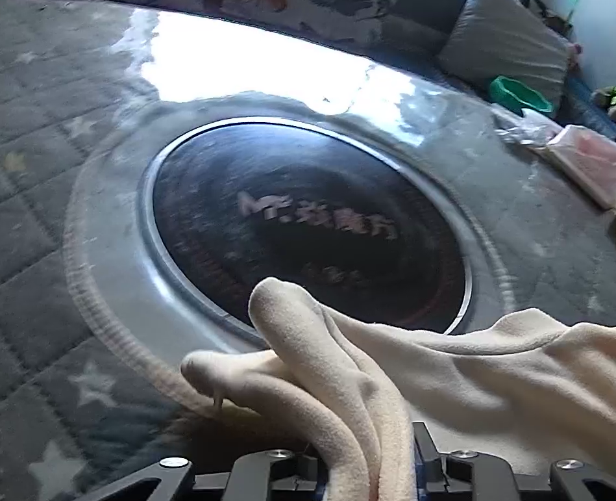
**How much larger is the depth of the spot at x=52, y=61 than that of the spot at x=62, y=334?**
Roughly 6.7 in

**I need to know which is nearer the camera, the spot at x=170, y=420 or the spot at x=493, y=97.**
The spot at x=170, y=420

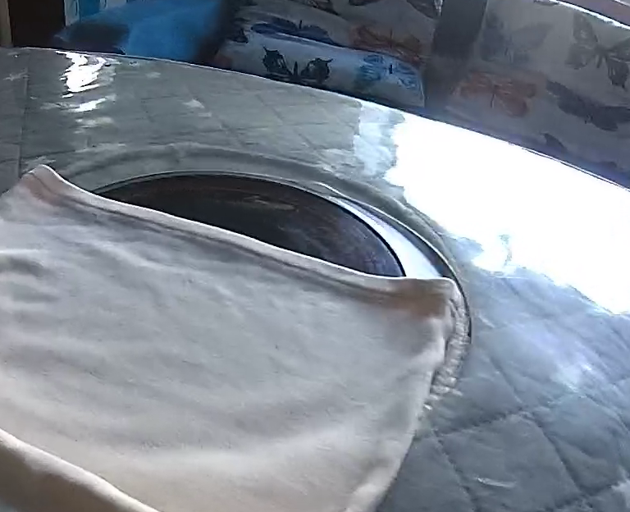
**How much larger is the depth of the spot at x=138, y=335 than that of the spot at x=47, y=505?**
Roughly 4.0 in

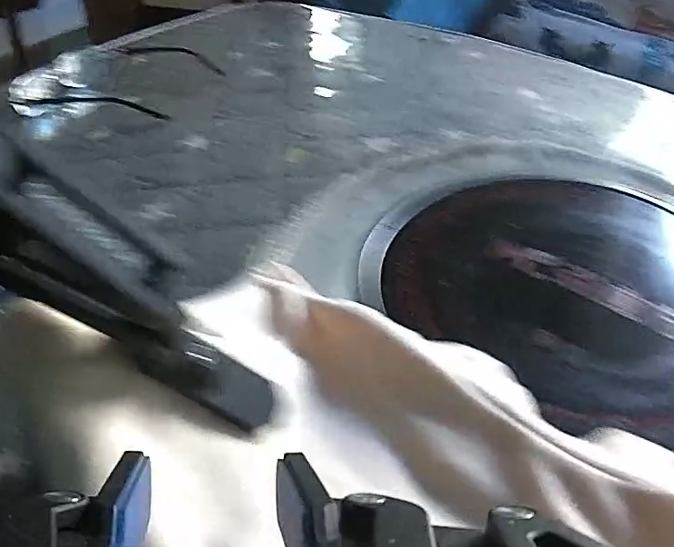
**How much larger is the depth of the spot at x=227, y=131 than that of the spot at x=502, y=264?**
Roughly 5.3 in

